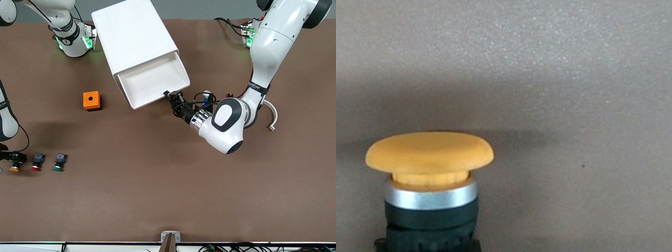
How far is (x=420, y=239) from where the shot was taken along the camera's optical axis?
0.450 feet

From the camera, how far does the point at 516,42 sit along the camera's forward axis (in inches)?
6.18

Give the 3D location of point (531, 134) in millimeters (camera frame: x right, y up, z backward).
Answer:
(9, -3, -161)

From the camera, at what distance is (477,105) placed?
0.158 meters

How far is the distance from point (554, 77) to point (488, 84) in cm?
2.3

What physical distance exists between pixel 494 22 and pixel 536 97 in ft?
0.098

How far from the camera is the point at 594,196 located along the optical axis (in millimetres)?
164

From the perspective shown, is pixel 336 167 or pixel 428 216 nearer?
pixel 428 216

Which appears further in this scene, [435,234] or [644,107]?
[644,107]

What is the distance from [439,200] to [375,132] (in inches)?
1.53

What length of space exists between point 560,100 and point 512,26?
0.101ft

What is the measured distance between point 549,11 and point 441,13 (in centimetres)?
3.7

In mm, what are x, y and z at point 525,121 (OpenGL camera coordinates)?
(7, 1, -160)

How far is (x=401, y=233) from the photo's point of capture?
137mm

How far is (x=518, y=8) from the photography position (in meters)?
0.156

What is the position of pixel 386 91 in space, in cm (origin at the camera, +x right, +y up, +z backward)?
(-4.1, 1.2, -15.5)

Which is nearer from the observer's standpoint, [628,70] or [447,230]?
[447,230]

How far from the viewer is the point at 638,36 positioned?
0.160 m

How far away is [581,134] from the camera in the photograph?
0.162m

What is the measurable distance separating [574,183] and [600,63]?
0.142ft

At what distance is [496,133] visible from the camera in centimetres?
16.0
